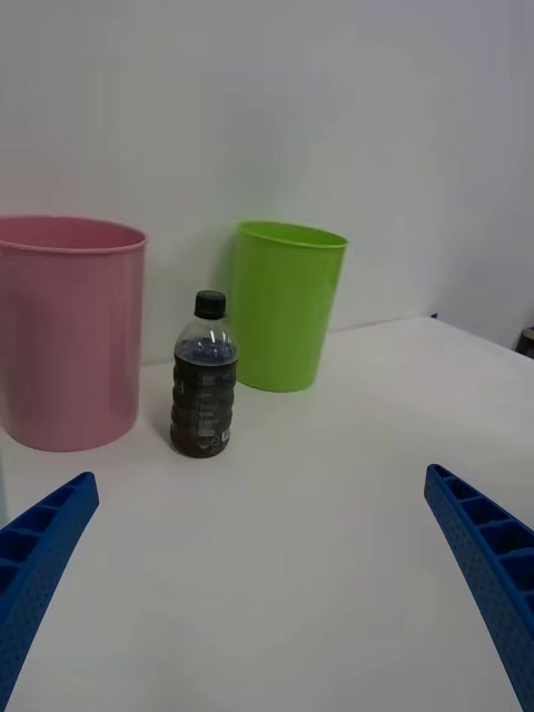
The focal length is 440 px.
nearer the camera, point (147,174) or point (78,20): point (78,20)
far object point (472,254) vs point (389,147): point (472,254)
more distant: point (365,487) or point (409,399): point (409,399)
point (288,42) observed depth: 58.2 cm
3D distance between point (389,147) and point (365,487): 59.7 cm
